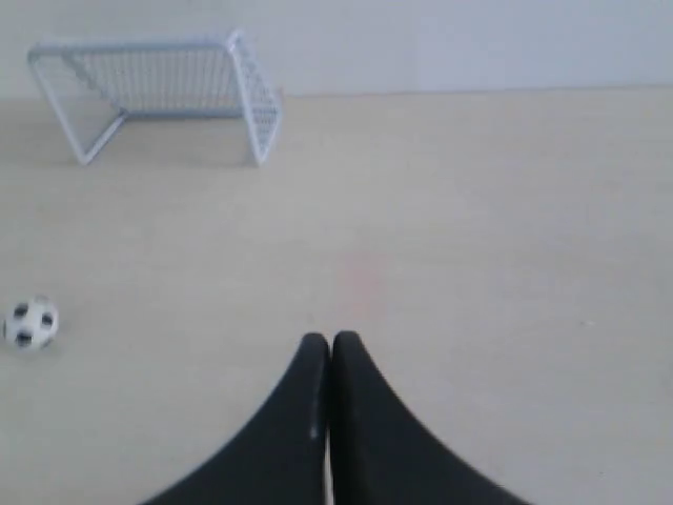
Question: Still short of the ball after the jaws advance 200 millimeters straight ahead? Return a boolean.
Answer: true

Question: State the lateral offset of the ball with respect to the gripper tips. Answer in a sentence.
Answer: Seen from the wrist camera, the ball is offset from the fingertips by 226 millimeters to the left.

